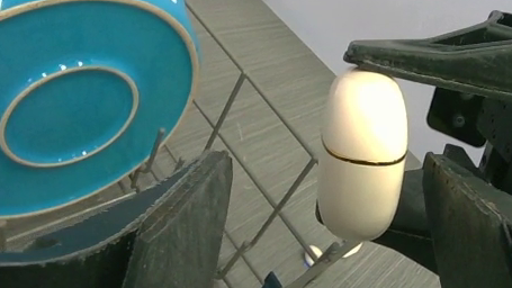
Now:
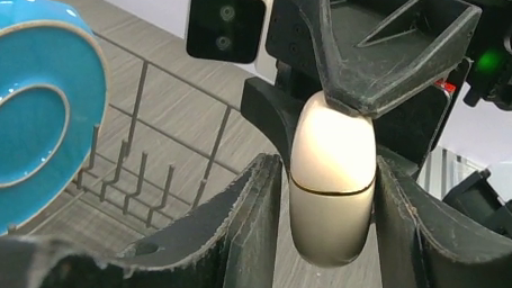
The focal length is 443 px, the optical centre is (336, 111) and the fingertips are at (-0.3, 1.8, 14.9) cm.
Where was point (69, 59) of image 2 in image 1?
[151, 48]
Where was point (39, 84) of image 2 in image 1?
[106, 67]
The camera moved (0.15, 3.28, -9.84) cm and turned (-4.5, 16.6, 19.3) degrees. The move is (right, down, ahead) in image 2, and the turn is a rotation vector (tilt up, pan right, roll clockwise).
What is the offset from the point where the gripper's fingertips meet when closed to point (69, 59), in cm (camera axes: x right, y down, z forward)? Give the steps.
Match in image 1: (151, 48)
Lens distortion: small
Without the rotation = (151, 48) rotated by (4.5, -16.6, -19.3) degrees = (-47, 100)
Disparity in x = -47 − 69 = -116 px
Pixels from centre = -47 − 336 = -383 px
Depth = (focal length × move right − pixels from centre × move ahead) / disparity = (443 × 0.15 − (-383) × (-9.84)) / (-116) = (66.45 − 3768.72) / (-116) = -3702.27 / (-116) = 31.9 cm
Right of the camera ≈ -19.5 cm
Down from the camera ≈ -3.8 cm
Offset = (right, down, depth) − fingertips = (-19.5, -3.8, 31.9) − (-0.3, 1.8, 14.9) = (-19.2, -5.6, 17.0) cm
Would closing now pinch that exact spot? no
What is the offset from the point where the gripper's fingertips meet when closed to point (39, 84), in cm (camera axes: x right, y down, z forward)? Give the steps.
Match in image 1: (106, 67)
Lens distortion: small
Without the rotation = (106, 67) rotated by (4.5, -16.6, -19.3) degrees = (-101, 140)
Disparity in x = -101 − 39 = -140 px
Pixels from centre = -101 − 336 = -437 px
Depth = (focal length × move right − pixels from centre × move ahead) / disparity = (443 × 0.15 − (-437) × (-9.84)) / (-140) = (66.45 − 4300.08) / (-140) = -4233.63 / (-140) = 30.2 cm
Right of the camera ≈ -20.5 cm
Down from the camera ≈ -1.8 cm
Offset = (right, down, depth) − fingertips = (-20.5, -1.8, 30.2) − (-0.3, 1.8, 14.9) = (-20.2, -3.6, 15.3) cm
Would closing now pinch that exact spot? no
